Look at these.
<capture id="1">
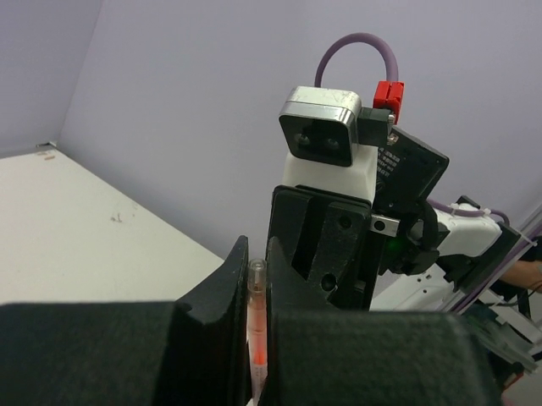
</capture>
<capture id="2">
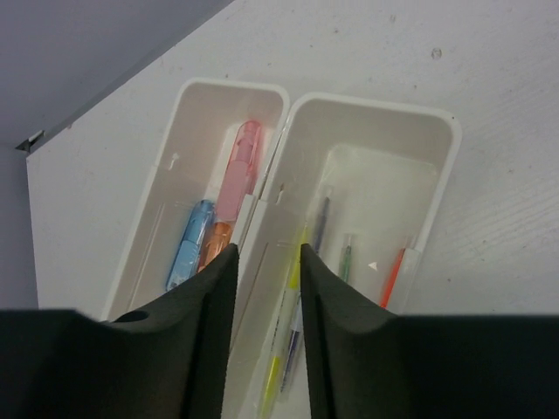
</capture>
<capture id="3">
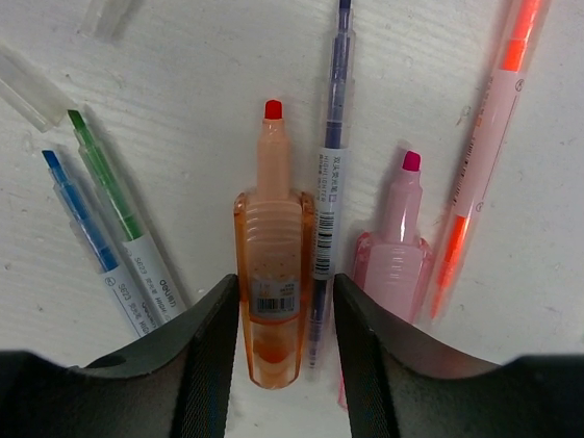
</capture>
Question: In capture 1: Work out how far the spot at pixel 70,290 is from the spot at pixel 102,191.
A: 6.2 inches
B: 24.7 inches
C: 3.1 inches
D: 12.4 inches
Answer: D: 12.4 inches

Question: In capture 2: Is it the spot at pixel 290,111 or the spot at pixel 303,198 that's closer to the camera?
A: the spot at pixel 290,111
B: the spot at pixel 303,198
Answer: A: the spot at pixel 290,111

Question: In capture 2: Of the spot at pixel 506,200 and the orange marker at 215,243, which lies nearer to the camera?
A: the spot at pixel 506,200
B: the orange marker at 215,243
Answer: A: the spot at pixel 506,200

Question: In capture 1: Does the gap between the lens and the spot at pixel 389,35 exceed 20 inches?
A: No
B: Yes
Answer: B: Yes

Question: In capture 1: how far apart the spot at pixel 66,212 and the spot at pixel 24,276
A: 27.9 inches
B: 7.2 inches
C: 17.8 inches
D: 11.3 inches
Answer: B: 7.2 inches

